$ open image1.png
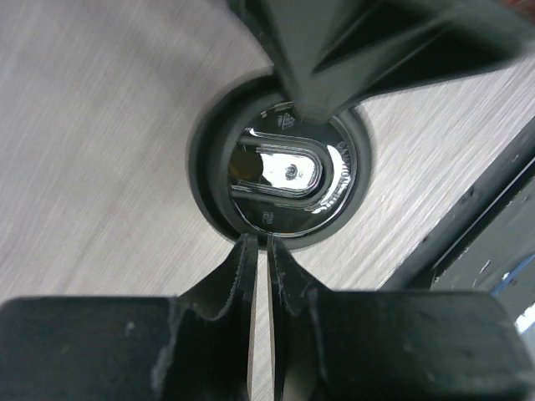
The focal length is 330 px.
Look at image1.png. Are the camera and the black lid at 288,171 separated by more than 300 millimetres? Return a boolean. false
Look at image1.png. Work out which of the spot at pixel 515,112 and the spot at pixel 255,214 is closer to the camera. Comparing how far the spot at pixel 515,112 and the spot at pixel 255,214 are from the camera, the nearer is the spot at pixel 255,214.
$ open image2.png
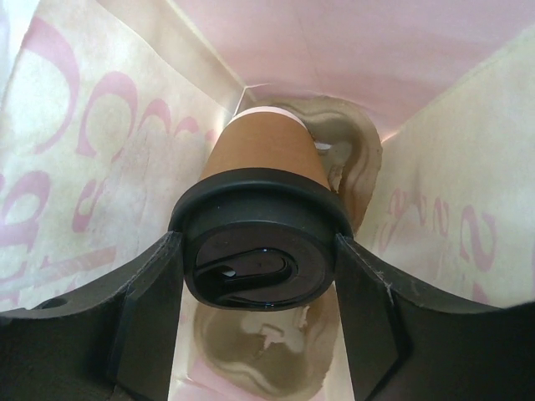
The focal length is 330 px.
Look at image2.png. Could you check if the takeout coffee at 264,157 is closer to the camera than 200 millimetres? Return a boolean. true
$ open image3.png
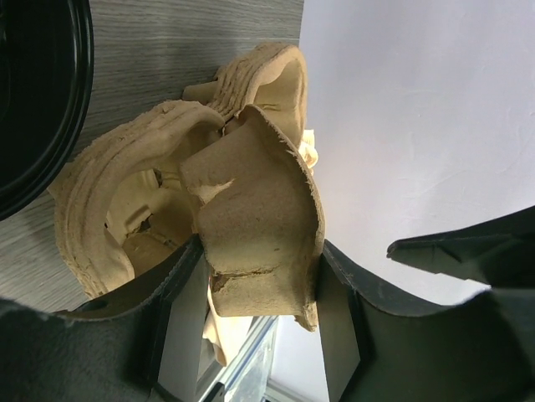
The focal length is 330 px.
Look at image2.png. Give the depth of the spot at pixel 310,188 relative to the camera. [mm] Along the camera's viewing axis, the spot at pixel 310,188 is 136 millimetres out.
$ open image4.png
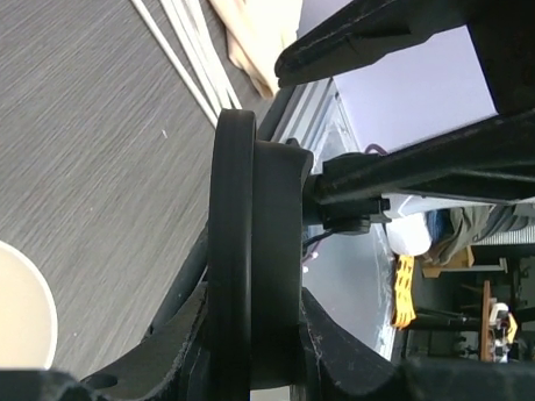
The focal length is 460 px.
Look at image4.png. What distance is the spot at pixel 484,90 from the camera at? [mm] Along the camera's viewing axis, the spot at pixel 484,90 is 724 millimetres out.
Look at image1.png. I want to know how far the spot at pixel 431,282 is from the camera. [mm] The camera is separated from the spot at pixel 431,282 by 305 millimetres.
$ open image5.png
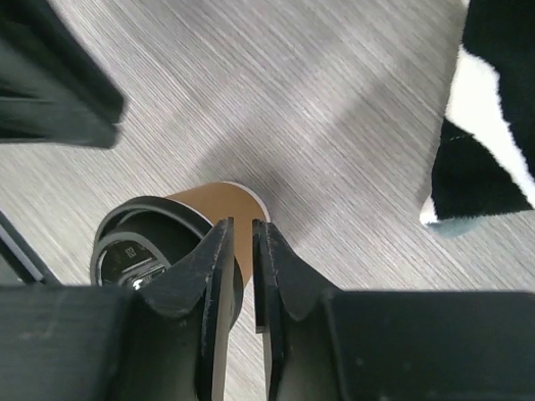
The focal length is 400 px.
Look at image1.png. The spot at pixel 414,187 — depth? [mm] The depth at the spot at pixel 414,187 is 270 millimetres.
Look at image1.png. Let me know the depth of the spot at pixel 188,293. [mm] The spot at pixel 188,293 has a depth from the camera of 82 millimetres.
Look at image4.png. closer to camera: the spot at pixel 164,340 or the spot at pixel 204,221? Of the spot at pixel 164,340 and the spot at pixel 204,221, the shallower in depth is the spot at pixel 164,340.
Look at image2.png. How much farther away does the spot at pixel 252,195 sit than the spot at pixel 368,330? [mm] The front-to-back separation from the spot at pixel 368,330 back to the spot at pixel 252,195 is 35 millimetres.
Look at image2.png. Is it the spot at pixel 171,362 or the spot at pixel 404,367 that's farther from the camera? Of the two, the spot at pixel 171,362 and the spot at pixel 404,367, the farther is the spot at pixel 171,362.
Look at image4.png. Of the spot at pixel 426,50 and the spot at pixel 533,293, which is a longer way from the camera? Ranking the spot at pixel 426,50 and the spot at pixel 533,293 by depth, the farther comes out as the spot at pixel 533,293.
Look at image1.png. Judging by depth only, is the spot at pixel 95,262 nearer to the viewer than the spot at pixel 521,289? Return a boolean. true
